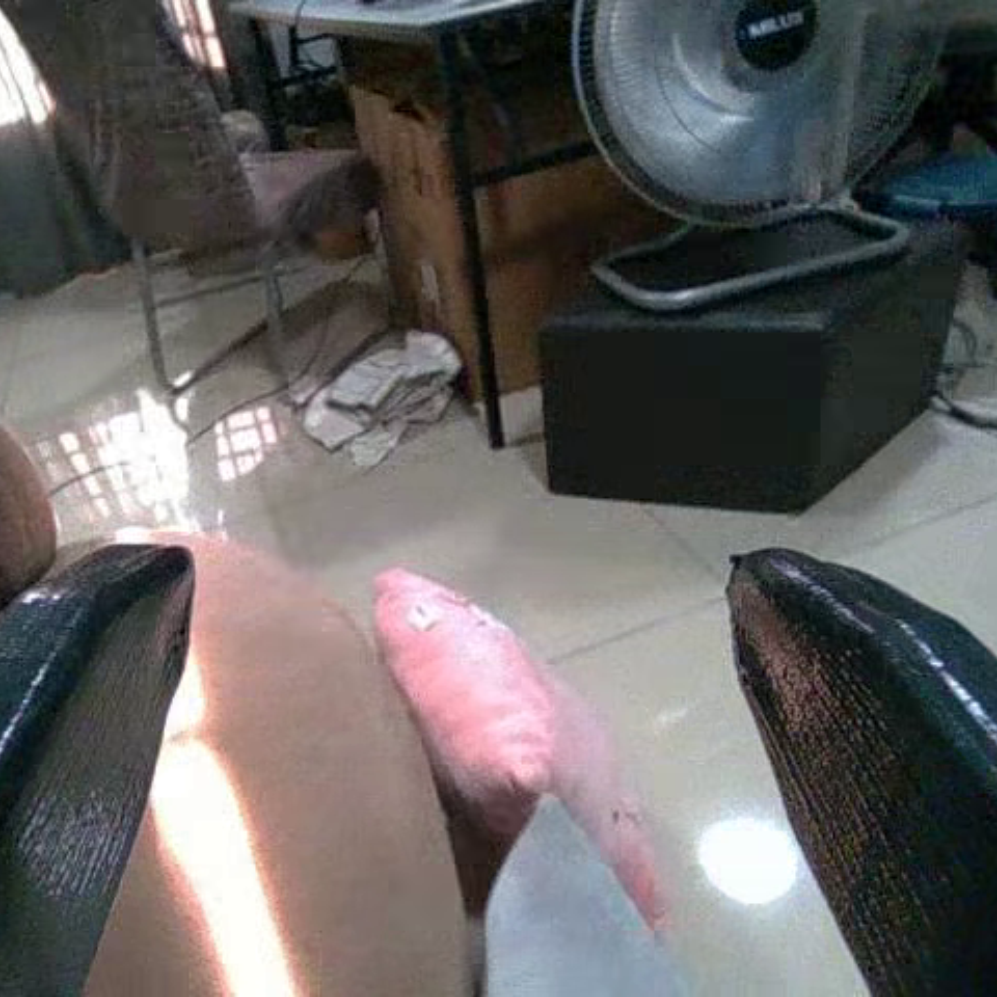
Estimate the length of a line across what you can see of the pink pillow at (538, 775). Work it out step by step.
Actual size ≈ 37.2 cm
Opposite edges: (376, 613), (660, 897)
Apparent size = √((660 - 376)² + (897 - 613)²) = 402 px
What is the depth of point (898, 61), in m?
1.025
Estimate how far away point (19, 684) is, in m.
0.068
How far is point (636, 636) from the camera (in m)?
1.077
